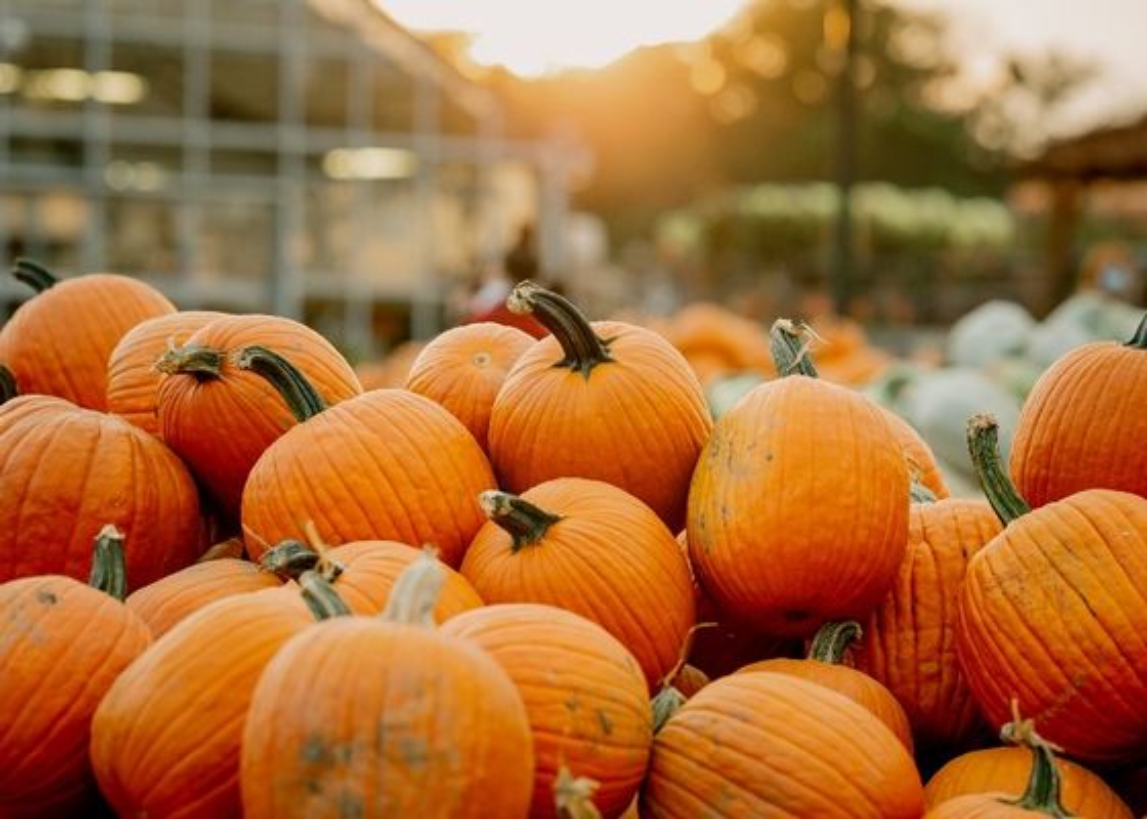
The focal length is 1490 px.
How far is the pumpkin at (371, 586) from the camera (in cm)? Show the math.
Endpoints: (261, 567), (474, 589)
Physical span ~ 26.0 cm
Span in the image = sqrt((474 - 261)**2 + (589 - 567)**2) = 214 px
Distance = focal length * physical span / span in the image = 1490 * 26.0 / 214 = 181.0 cm
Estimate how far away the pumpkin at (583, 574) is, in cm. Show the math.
Endpoints: (479, 500), (695, 611)
Physical span ~ 31.5 cm
Span in the image = sqrt((695 - 479)**2 + (611 - 500)**2) = 243 px
Distance = focal length * physical span / span in the image = 1490 * 31.5 / 243 = 193.1 cm
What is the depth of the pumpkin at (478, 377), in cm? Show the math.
Endpoints: (534, 338), (481, 446)
Physical span ~ 19.3 cm
Span in the image = sqrt((534 - 481)**2 + (446 - 338)**2) = 120 px
Distance = focal length * physical span / span in the image = 1490 * 19.3 / 120 = 239.6 cm
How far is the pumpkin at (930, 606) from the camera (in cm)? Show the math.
Endpoints: (946, 498), (920, 741)
Physical span ~ 33.8 cm
Span in the image = sqrt((946 - 920)**2 + (741 - 498)**2) = 244 px
Distance = focal length * physical span / span in the image = 1490 * 33.8 / 244 = 206.4 cm
